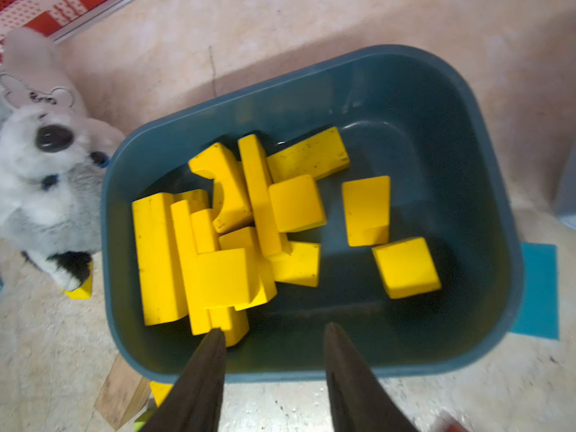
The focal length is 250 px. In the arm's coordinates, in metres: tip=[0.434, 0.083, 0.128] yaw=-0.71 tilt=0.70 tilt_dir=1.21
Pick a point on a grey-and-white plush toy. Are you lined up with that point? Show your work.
Grey-and-white plush toy: pixel (10, 145)
Going straight down, the gripper lands at: (311, 301)
Error right in the image ≈ -0.190 m
Error up in the image ≈ 0.102 m
Image right, in the arm's axes = (cos(yaw), sin(yaw)) = (cos(-0.71), sin(-0.71)) = (0.758, -0.652)
Image up, in the arm's axes = (-sin(yaw), cos(yaw)) = (0.652, 0.758)
Move = error right × image right + error up × image up = -0.190 × (0.758, -0.652) + 0.102 × (0.652, 0.758) = (-0.078, 0.201) m
New position = tip + move = (0.434, 0.083) + (-0.078, 0.201) = (0.356, 0.284) m
Distance to move = √((-0.078)² + 0.201²) = 0.216 m
Lined up (within 0.02 m)? 0.216 ≥ 0.02, so no
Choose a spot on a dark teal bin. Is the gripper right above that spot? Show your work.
Dark teal bin: pixel (399, 104)
Going straight down, the gripper lands at: (311, 301)
Error right in the image ≈ 0.068 m
Error up in the image ≈ 0.131 m
Image right, in the arm's axes = (cos(yaw), sin(yaw)) = (cos(-0.71), sin(-0.71)) = (0.758, -0.652)
Image up, in the arm's axes = (-sin(yaw), cos(yaw)) = (0.652, 0.758)
Move = error right × image right + error up × image up = 0.068 × (0.758, -0.652) + 0.131 × (0.652, 0.758) = (0.137, 0.055) m
New position = tip + move = (0.434, 0.083) + (0.137, 0.055) = (0.571, 0.138) m
Distance to move = √(0.137² + 0.055²) = 0.148 m
Lined up (within 0.02 m)? 0.148 ≥ 0.02, so no
